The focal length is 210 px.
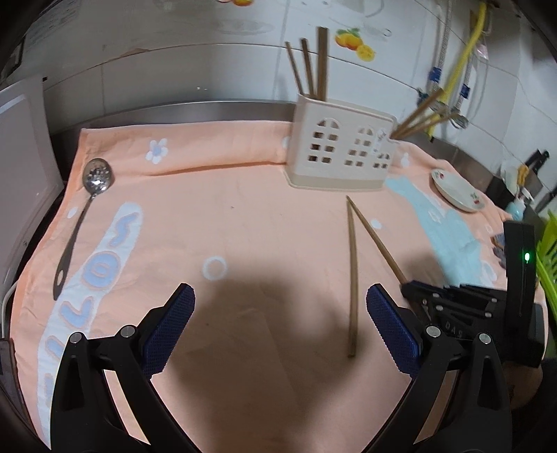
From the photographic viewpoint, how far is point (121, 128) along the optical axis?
0.865 feet

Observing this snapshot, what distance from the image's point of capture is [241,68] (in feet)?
0.96

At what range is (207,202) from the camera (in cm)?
28.0

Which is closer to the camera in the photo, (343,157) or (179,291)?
(179,291)

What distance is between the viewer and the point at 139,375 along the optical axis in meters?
0.04

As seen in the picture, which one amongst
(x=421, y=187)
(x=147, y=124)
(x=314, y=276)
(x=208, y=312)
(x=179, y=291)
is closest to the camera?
(x=179, y=291)

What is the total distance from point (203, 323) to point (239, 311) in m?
0.03

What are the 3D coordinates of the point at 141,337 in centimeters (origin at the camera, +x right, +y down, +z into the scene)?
(-5.3, 4.3, 6.1)

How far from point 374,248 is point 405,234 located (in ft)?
0.26

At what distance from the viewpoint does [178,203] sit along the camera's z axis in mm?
272

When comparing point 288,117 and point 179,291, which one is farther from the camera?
point 288,117

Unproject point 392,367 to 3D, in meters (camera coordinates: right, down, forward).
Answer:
(0.102, 0.129, 0.144)

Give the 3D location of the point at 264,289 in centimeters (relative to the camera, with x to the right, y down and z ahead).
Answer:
(-1.5, 6.0, 19.7)

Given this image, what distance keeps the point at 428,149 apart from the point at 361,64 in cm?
32.0

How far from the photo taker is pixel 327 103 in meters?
0.25

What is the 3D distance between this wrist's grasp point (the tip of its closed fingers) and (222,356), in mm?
83

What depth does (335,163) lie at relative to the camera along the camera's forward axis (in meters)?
0.32

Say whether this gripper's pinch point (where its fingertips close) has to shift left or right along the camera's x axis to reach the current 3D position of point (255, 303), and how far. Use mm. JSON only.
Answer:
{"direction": "left", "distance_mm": 23}

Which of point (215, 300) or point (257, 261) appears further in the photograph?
point (257, 261)

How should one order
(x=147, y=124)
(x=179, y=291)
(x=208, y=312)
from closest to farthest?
(x=179, y=291) → (x=208, y=312) → (x=147, y=124)

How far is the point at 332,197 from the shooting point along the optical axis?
1.100 feet

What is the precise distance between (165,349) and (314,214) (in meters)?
0.25

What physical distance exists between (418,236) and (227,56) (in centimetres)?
43.6

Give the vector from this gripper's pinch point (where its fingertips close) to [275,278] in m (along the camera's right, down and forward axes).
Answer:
(-0.005, 0.018, 0.077)

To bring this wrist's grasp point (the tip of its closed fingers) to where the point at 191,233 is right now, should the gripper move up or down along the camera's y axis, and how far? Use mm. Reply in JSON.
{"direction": "up", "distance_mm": 25}

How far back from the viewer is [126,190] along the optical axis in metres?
0.28

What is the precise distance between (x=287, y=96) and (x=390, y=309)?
0.39 meters
